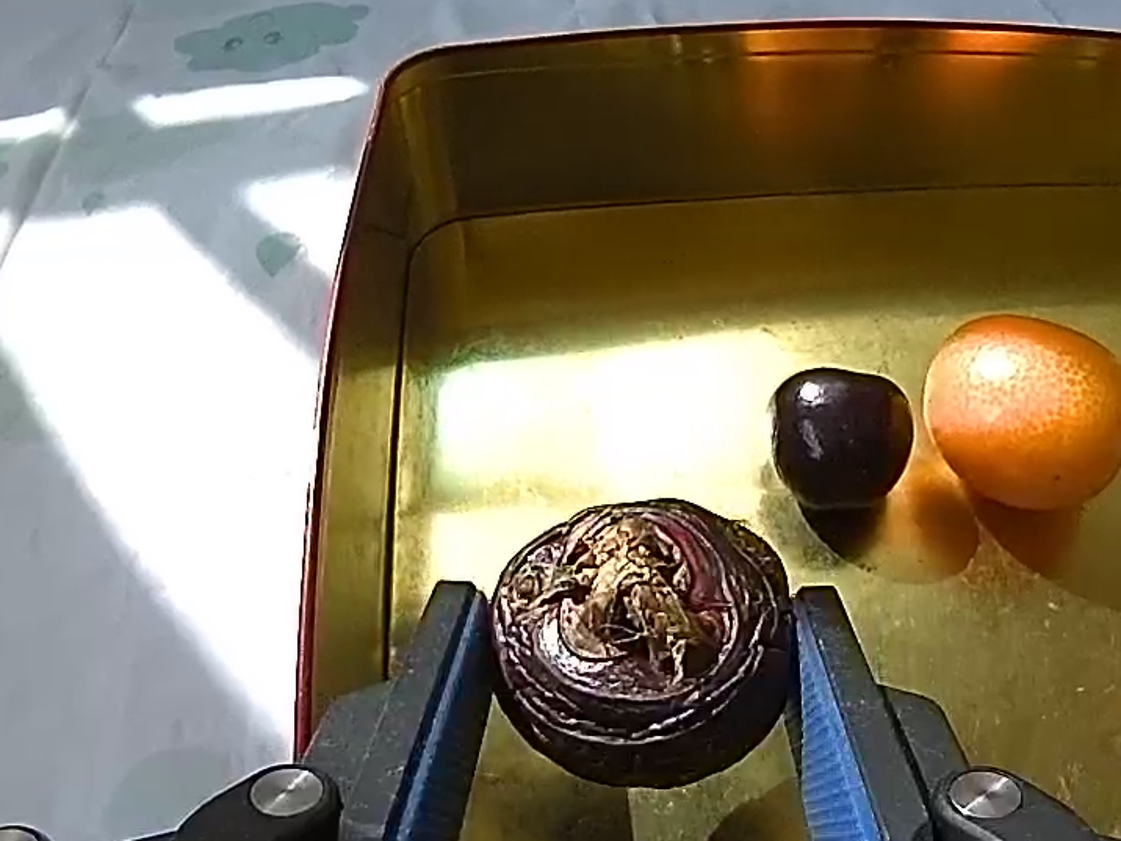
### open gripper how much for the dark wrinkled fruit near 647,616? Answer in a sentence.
The span of the dark wrinkled fruit near 647,616 from edge to edge is 1.4in.

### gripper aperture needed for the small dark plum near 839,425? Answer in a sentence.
The breadth of the small dark plum near 839,425 is about 1.0in.

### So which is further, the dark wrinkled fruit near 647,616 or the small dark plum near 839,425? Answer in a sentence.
Between the dark wrinkled fruit near 647,616 and the small dark plum near 839,425, the one lying at greater depth is the small dark plum.

